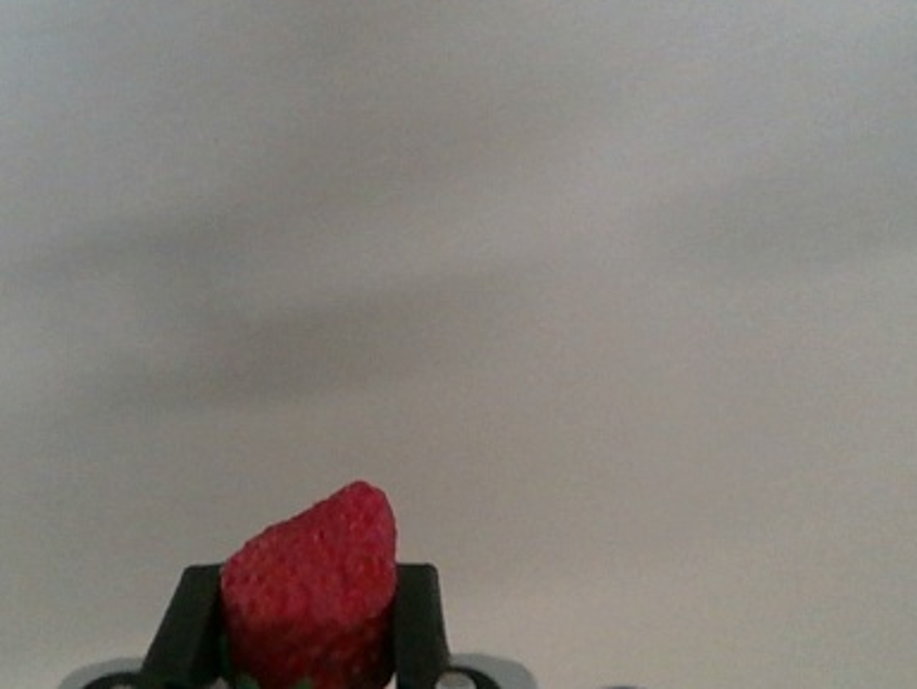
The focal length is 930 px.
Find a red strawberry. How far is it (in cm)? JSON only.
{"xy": [308, 592], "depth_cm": 14.0}
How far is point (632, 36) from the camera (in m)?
0.238
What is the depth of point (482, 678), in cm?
11.8
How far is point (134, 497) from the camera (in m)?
0.334
